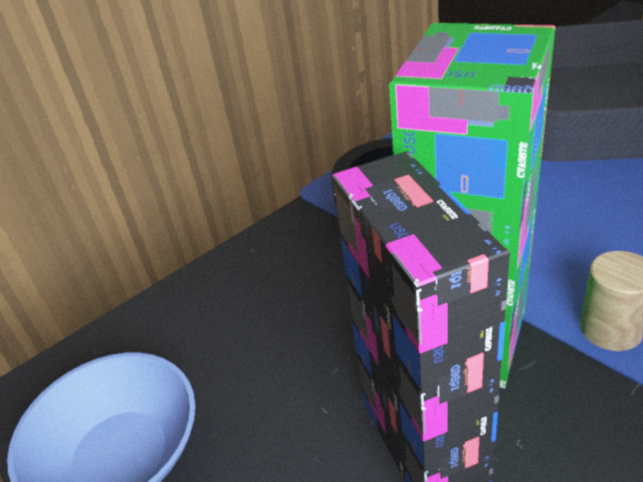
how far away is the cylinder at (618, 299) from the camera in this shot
38.0 cm.

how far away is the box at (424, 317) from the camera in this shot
24.1 cm.

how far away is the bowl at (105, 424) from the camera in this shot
40.9 cm.

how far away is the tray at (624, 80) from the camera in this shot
66.2 cm.

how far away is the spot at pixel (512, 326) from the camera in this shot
37.5 cm.

